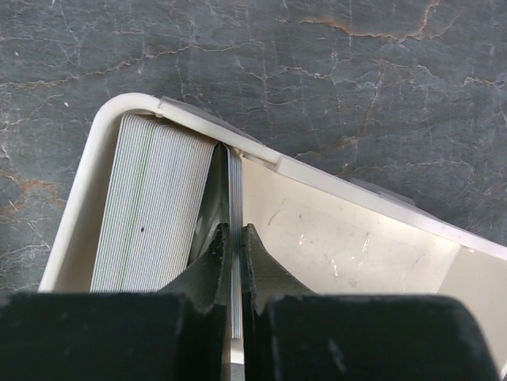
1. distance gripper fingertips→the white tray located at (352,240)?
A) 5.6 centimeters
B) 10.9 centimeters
B)
